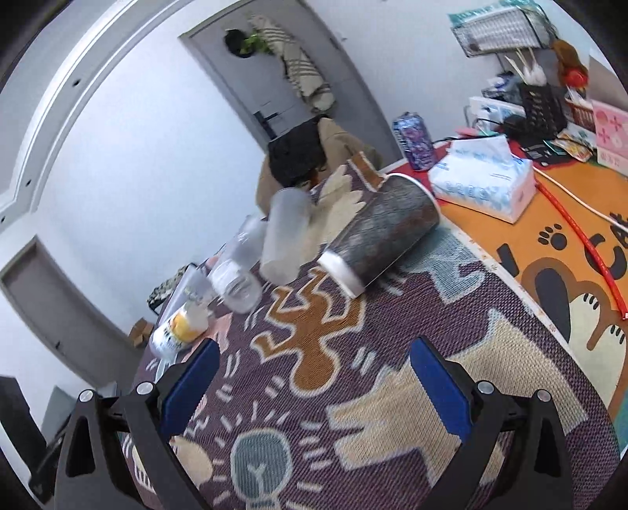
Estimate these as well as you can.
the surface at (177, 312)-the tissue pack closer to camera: the tissue pack
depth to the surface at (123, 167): 138.3 centimeters
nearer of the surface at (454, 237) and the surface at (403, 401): the surface at (403, 401)
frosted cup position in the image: (285, 235)
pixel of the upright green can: can't see any upright green can
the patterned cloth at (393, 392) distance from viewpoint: 17.3 centimeters
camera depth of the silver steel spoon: not in view
